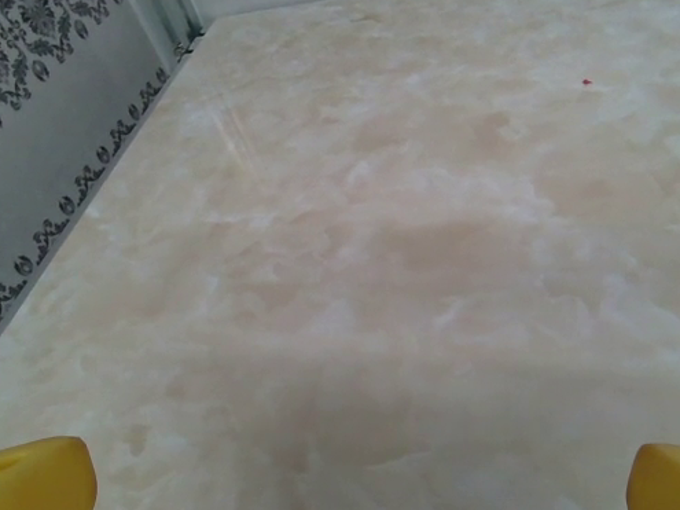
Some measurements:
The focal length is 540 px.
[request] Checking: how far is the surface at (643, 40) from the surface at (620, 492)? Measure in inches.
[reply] 10.1in
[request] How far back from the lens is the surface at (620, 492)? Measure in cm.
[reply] 15.8cm
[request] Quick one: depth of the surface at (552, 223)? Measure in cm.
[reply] 23.3cm
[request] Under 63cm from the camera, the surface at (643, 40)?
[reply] yes
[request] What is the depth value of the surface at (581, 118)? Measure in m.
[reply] 0.272m
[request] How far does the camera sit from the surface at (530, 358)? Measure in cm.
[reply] 19.5cm
